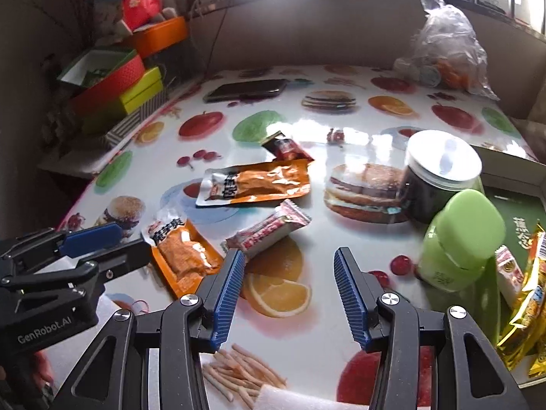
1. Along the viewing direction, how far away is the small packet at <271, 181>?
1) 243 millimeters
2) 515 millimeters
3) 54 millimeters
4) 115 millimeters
1
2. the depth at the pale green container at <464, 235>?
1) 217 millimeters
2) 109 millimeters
2
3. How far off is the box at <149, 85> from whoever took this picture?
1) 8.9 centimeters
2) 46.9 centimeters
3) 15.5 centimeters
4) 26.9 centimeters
2
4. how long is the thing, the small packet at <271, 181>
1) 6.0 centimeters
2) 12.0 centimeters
2
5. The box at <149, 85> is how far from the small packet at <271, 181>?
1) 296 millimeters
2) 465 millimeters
2
